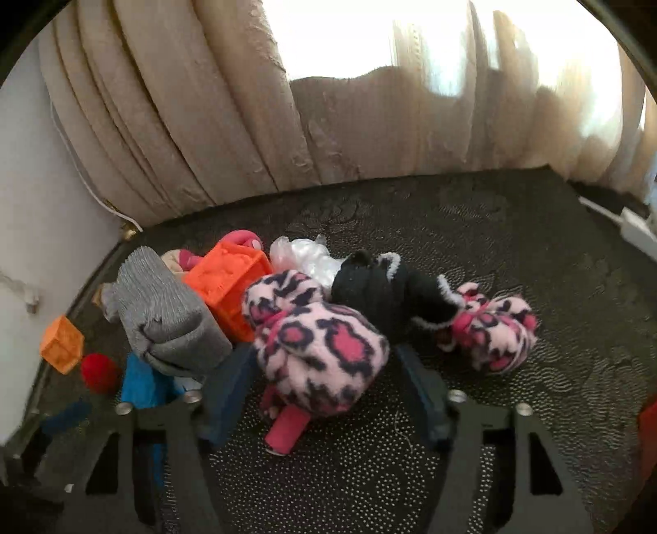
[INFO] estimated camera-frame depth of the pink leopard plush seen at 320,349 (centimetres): 8.9
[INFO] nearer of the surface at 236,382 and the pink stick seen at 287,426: surface at 236,382
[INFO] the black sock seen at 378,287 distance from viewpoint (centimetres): 11.9
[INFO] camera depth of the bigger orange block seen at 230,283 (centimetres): 15.2
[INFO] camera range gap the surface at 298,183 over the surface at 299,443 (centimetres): 23.0
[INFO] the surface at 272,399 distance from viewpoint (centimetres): 12.5
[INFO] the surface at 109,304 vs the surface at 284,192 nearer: surface at 109,304
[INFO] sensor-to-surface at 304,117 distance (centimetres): 27.2
